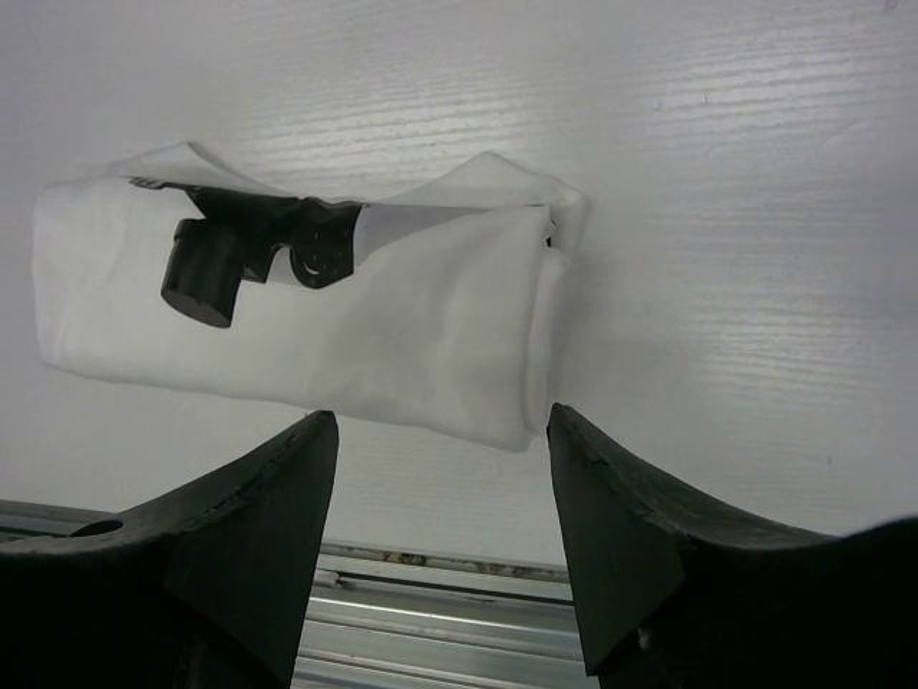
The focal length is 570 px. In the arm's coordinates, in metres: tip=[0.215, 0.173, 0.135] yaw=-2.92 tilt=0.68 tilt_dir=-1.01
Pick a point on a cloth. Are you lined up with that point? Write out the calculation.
Cloth: pixel (432, 340)
Spot straight below the gripper: (500, 354)
Offset right in the image ≈ -0.027 m
Offset up in the image ≈ 0.004 m
Image right, in the arm's axes = (cos(yaw), sin(yaw)) = (cos(-2.92), sin(-2.92)) = (-0.976, -0.220)
Image up, in the arm's axes = (-sin(yaw), cos(yaw)) = (0.220, -0.976)
Move = offset right · image right + offset up · image up = -0.027 · (-0.976, -0.220) + 0.004 · (0.220, -0.976) = (0.027, 0.002) m
Goal = tip + move = (0.215, 0.173) + (0.027, 0.002) = (0.242, 0.175) m
Length of the move = √(0.027² + 0.002²) = 0.027 m
Lined up (within 0.02 m)? 0.027 ≥ 0.02, so no
